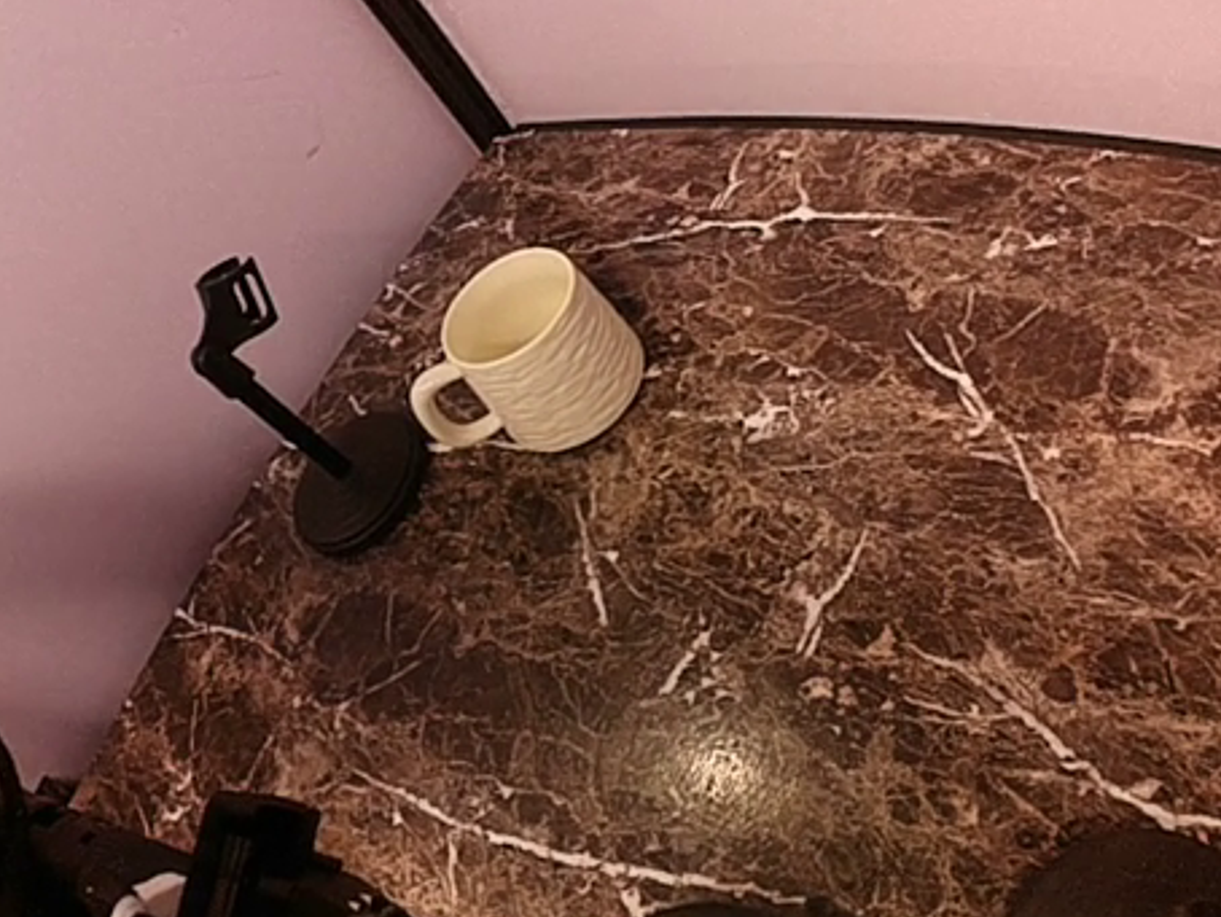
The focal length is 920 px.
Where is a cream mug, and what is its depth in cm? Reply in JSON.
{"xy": [579, 342], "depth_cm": 50.9}
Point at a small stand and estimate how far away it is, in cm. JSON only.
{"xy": [359, 488], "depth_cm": 61.5}
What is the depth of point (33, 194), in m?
0.56
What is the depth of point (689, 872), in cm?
39.0
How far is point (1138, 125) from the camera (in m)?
0.48
